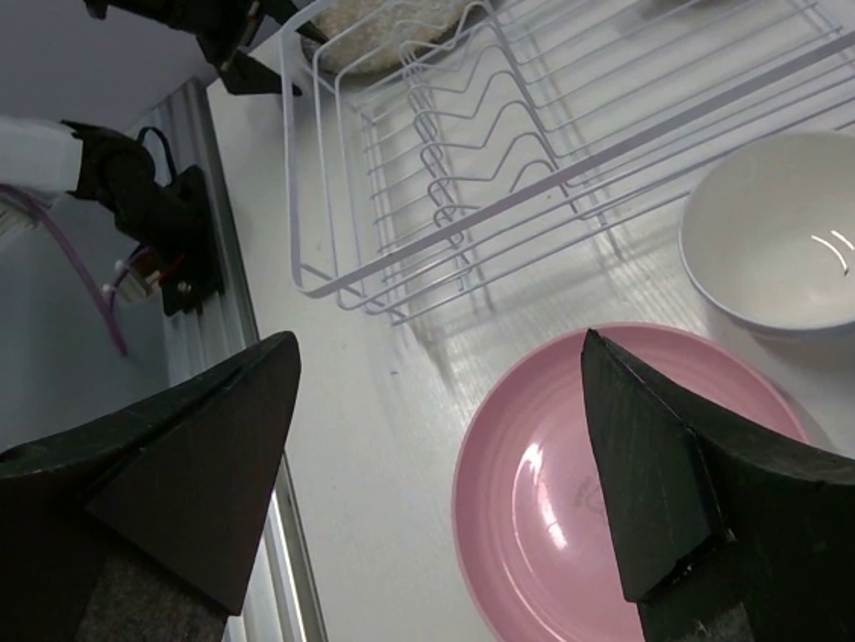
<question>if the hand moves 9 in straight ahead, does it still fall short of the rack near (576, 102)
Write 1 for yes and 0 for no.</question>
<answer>1</answer>
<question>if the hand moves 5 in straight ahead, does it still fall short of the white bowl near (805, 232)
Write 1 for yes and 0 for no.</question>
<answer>1</answer>
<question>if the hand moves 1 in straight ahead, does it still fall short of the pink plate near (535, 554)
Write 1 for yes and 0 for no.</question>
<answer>0</answer>
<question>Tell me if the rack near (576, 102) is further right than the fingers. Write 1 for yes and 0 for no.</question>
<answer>1</answer>
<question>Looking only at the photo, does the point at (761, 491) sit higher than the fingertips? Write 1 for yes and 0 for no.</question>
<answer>0</answer>
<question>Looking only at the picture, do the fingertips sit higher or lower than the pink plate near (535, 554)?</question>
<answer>higher</answer>
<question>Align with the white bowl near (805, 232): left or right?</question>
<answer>right</answer>
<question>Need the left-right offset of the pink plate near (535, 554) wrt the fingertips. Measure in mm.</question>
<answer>right by 49 mm</answer>
